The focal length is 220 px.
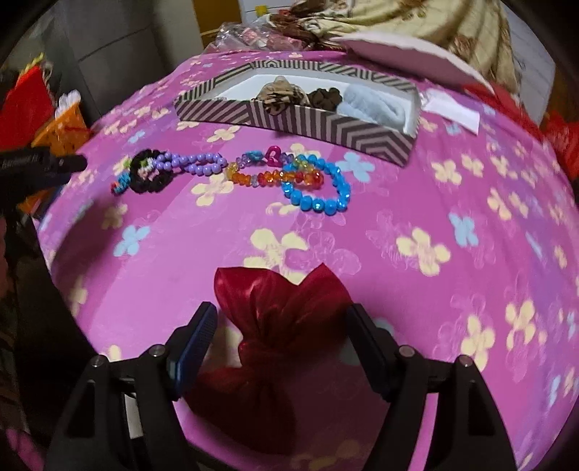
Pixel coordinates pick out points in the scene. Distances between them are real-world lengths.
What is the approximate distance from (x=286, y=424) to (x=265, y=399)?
0.019 meters

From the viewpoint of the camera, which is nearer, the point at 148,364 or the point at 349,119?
the point at 148,364

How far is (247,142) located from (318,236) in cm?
14.2

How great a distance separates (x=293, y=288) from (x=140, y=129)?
0.392 m

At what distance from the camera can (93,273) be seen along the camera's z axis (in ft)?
0.508

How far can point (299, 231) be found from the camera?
15.7 centimetres

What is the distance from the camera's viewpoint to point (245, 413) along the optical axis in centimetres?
9.6

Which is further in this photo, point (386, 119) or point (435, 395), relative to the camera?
point (386, 119)

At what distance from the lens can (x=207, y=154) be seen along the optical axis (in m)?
0.204

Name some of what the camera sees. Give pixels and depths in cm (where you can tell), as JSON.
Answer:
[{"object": "blue bead bracelet", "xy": [318, 188]}, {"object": "orange bead bracelet", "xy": [275, 176]}, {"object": "white card", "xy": [452, 112]}, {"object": "red organza pouch", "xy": [275, 326], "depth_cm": 11.5}]

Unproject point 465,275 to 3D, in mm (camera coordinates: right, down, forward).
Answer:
(142, 21, 123)

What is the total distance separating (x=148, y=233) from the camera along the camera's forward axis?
0.171 metres

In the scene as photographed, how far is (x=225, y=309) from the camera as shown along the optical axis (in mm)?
126

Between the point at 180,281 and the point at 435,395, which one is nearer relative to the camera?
the point at 435,395

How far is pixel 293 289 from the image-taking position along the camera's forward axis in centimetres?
12.6

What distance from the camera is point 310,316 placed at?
0.380ft

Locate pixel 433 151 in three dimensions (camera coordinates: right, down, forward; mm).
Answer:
(182, -114, 197)

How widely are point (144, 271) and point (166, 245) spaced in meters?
0.028
